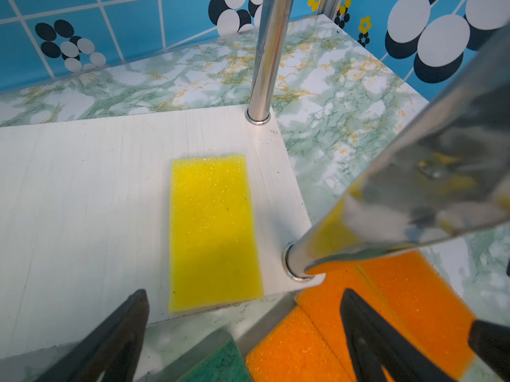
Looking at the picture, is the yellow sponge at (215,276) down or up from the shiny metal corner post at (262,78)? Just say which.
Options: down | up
down

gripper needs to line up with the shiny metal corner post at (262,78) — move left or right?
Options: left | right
right

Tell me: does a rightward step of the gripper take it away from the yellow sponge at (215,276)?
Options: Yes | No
Yes

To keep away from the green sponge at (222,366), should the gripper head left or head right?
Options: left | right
right

